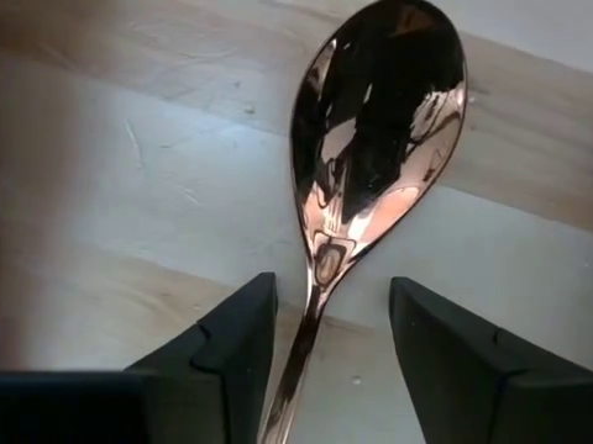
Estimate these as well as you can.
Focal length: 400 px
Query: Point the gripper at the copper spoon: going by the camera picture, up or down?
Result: up
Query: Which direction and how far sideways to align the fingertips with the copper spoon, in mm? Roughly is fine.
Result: right by 9 millimetres
